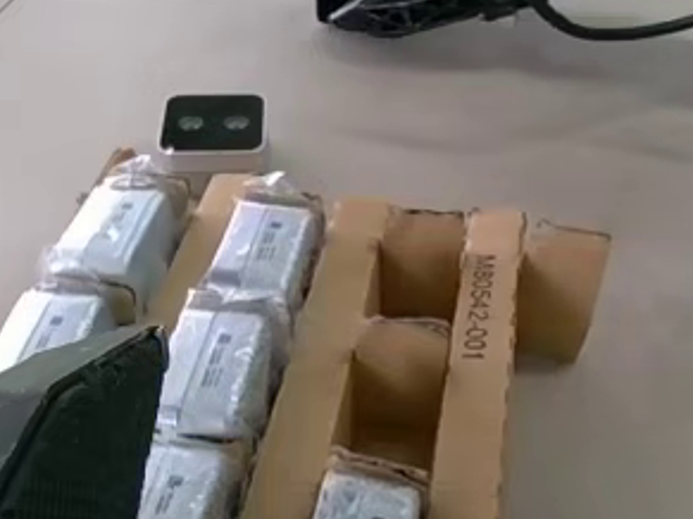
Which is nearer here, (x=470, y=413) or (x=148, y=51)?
(x=470, y=413)

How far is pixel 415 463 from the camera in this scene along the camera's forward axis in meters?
0.26

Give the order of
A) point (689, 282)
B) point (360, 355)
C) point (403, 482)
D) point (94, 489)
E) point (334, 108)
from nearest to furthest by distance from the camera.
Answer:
1. point (94, 489)
2. point (403, 482)
3. point (360, 355)
4. point (689, 282)
5. point (334, 108)

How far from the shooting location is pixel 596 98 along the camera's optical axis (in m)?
0.41

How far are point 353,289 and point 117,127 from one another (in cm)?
15.1

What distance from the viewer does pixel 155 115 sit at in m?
0.39

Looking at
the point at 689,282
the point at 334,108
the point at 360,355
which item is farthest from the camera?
the point at 334,108

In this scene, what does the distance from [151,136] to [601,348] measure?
7.57 inches

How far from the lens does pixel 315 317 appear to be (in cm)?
26.7

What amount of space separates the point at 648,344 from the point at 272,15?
247 millimetres

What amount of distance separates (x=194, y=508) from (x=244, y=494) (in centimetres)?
1.9

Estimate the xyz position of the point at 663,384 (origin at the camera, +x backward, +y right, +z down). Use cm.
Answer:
(-28.4, 9.8, 3.9)

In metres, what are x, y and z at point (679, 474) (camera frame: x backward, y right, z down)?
(-0.258, 0.094, 0.061)

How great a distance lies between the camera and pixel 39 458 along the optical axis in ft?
0.23

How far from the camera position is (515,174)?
36.6cm

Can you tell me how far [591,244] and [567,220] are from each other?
0.246 ft

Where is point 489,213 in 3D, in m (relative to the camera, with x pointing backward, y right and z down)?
(-0.293, 0.045, -0.014)

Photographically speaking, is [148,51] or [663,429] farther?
[148,51]

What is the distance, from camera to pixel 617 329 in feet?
0.99

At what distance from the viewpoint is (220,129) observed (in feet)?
1.21

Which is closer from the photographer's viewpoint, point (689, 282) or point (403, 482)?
point (403, 482)

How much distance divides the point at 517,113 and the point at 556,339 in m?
0.14

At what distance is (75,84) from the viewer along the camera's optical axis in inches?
15.64
